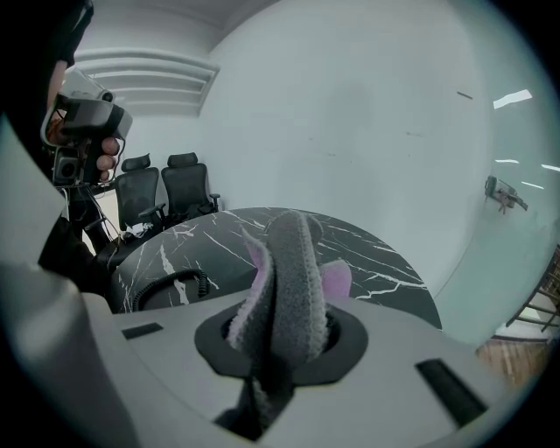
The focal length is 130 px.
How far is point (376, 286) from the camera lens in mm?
226

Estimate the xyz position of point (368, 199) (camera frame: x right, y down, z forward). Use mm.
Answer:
(429, -117, 589)

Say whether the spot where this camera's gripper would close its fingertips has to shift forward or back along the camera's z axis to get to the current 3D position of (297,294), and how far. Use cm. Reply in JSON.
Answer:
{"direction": "back", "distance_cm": 3.6}

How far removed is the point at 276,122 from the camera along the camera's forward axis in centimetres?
75.1

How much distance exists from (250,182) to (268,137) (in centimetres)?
36.9

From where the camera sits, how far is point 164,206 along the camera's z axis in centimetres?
95.7

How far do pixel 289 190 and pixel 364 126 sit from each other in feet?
1.825

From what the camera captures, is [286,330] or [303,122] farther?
[303,122]

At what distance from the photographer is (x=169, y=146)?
111.2 cm

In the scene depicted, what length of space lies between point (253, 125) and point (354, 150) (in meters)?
0.754

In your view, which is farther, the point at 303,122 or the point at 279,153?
the point at 279,153

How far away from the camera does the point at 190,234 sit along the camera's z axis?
1.250ft

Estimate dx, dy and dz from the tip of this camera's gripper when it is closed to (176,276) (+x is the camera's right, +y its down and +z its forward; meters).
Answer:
(-0.211, 0.059, 0.110)

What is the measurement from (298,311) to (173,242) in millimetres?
434

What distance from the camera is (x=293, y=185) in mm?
816

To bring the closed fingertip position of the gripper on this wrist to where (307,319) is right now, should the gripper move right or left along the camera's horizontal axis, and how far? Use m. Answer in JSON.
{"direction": "right", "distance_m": 0.020}

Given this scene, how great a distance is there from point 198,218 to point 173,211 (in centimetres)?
106.5

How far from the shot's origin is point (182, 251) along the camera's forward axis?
303mm

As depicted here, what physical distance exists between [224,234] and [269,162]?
0.666 metres

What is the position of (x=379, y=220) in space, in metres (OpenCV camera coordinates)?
(0.485, -0.012, 0.581)

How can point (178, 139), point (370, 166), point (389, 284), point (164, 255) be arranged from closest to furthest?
point (389, 284) < point (164, 255) < point (370, 166) < point (178, 139)

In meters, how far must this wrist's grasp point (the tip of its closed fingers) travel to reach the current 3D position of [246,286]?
0.150

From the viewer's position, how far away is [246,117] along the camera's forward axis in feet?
2.853

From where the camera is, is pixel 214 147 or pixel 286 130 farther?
pixel 214 147

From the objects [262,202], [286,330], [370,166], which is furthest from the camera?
[262,202]

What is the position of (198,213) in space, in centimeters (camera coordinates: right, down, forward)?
(-84.6, -9.4, 118.7)

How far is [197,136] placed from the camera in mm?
1292
